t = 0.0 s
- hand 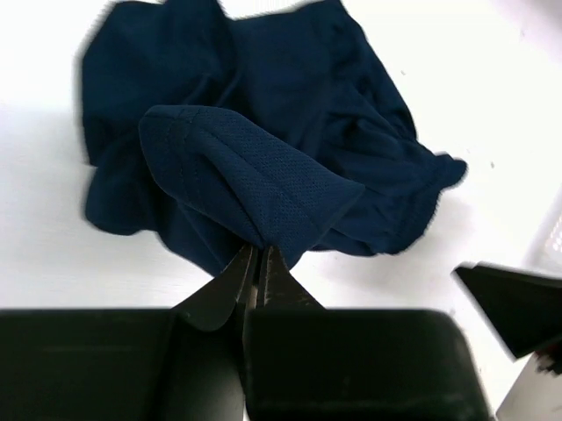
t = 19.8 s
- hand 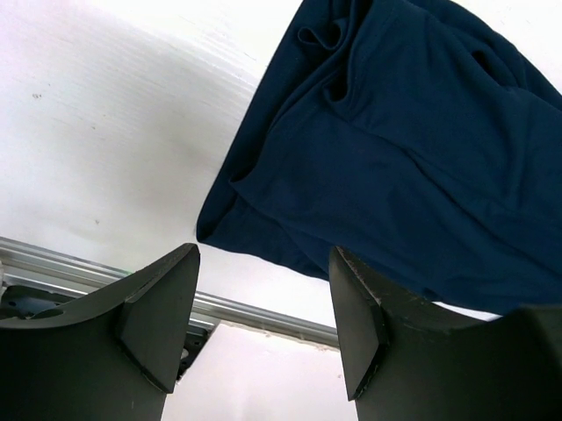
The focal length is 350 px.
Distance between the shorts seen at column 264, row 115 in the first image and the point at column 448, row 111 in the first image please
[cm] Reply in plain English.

Straight-line distance, the shorts seen at column 264, row 115 in the first image to the point at column 448, row 111 in the first image: 24.6 cm.

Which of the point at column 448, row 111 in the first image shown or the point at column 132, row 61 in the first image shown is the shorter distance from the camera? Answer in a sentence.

Comparing the point at column 448, row 111 in the first image shown with the point at column 132, row 61 in the first image shown, the nearer to the camera is the point at column 132, row 61 in the first image shown.

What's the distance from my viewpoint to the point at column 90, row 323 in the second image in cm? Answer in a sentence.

The camera depth at the point at column 90, row 323 in the second image is 6.5 cm.

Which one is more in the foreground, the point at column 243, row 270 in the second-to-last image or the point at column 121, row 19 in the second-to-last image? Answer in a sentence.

Looking at the point at column 243, row 270 in the second-to-last image and the point at column 121, row 19 in the second-to-last image, the camera sits closer to the point at column 243, row 270 in the second-to-last image.

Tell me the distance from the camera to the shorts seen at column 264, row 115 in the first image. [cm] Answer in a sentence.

The distance between the lens and the shorts seen at column 264, row 115 in the first image is 30.7 cm.

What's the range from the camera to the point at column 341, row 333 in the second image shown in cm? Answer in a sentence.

The z-distance from the camera to the point at column 341, row 333 in the second image shown is 12.1 cm.

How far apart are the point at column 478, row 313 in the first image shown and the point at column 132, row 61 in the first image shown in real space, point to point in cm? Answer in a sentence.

Between the point at column 478, row 313 in the first image shown and the point at column 132, row 61 in the first image shown, the distance is 63.1 cm.

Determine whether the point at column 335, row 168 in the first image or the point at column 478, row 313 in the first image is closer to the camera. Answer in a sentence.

Between the point at column 335, row 168 in the first image and the point at column 478, row 313 in the first image, the one more in the foreground is the point at column 335, row 168 in the first image.

